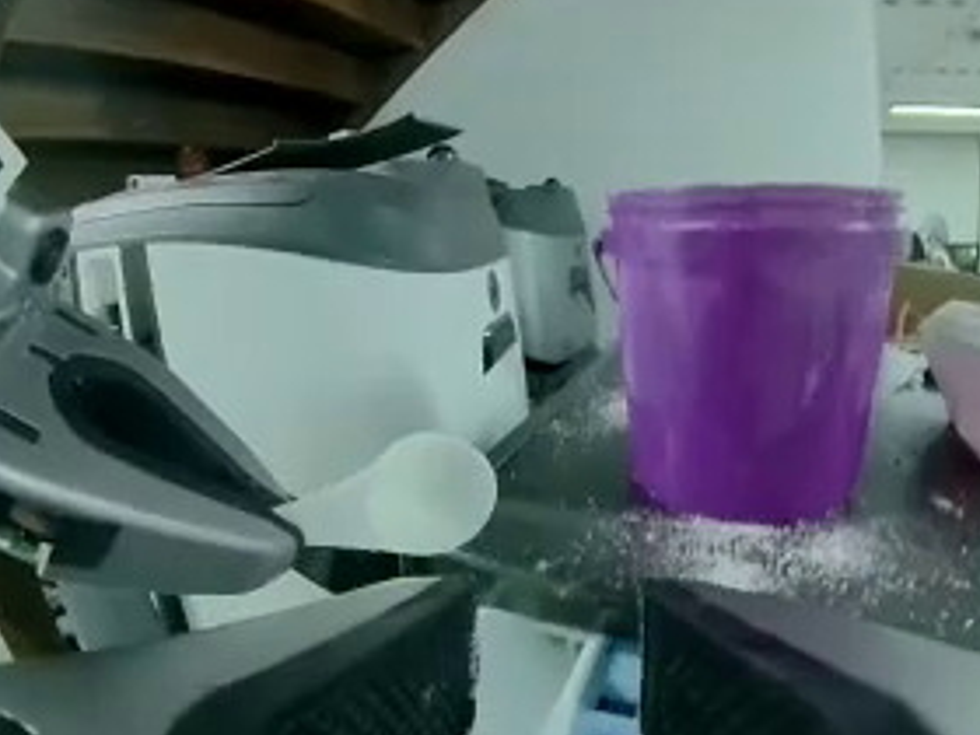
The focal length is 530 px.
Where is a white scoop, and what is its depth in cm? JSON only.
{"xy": [390, 488], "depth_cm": 17.5}
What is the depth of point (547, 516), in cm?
27.5
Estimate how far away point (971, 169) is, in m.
4.385
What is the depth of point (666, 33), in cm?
144.4
